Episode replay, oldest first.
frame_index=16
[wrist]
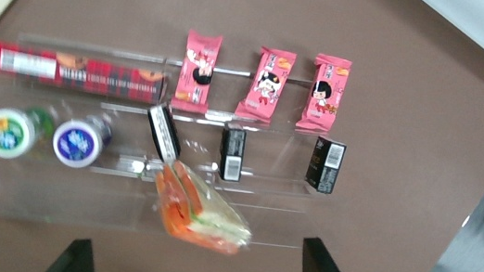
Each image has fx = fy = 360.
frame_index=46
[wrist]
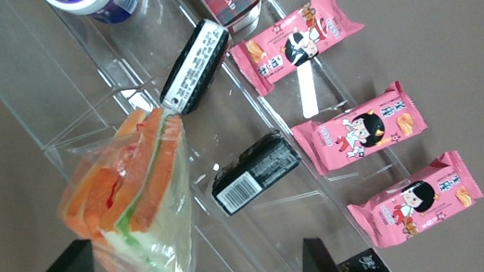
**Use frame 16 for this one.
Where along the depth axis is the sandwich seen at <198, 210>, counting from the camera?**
Approximately 38.1 centimetres

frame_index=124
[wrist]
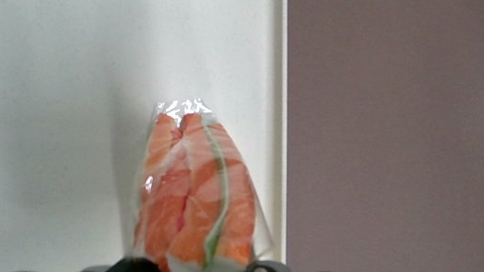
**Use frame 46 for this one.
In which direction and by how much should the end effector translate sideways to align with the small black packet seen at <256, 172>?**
Right 3.5 centimetres

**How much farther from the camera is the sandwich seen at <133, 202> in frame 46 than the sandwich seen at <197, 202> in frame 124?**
4.7 centimetres

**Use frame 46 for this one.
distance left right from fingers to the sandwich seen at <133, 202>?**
Left 3.6 centimetres

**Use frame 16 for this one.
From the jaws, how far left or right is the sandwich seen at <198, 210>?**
Left 1.8 centimetres

